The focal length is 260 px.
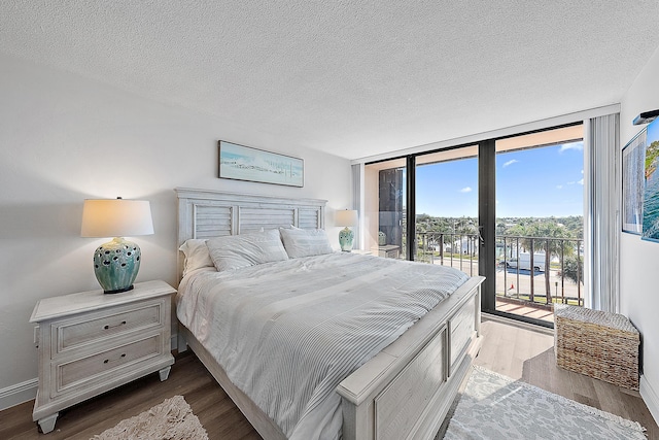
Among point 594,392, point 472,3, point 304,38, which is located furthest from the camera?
point 594,392

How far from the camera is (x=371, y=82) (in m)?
2.06

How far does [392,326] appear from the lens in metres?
1.28

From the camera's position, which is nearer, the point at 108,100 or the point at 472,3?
the point at 472,3

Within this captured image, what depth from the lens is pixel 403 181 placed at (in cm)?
426

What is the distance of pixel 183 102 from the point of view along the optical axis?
2.48 m

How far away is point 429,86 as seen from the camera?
6.91 feet

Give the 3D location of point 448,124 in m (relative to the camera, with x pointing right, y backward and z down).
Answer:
(1.36, -2.94, -1.10)

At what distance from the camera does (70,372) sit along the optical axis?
1.63 m

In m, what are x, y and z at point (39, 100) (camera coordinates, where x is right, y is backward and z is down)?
(-2.14, -1.89, -0.88)

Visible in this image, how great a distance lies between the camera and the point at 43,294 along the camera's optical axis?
75.2 inches

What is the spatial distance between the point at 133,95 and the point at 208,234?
143 cm

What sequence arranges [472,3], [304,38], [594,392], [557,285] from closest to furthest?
[472,3]
[304,38]
[594,392]
[557,285]

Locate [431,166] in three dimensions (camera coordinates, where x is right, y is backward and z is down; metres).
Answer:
(1.58, -3.96, -0.83)

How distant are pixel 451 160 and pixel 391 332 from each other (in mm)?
3237

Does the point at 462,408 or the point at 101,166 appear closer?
the point at 462,408

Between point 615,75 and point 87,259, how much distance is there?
4.36 m

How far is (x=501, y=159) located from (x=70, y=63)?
435cm

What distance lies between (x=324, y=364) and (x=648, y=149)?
2.42 metres

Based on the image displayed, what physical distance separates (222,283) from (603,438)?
8.31 feet

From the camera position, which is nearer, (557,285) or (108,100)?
(108,100)

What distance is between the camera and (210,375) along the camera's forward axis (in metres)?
2.08

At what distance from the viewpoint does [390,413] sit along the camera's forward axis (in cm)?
109
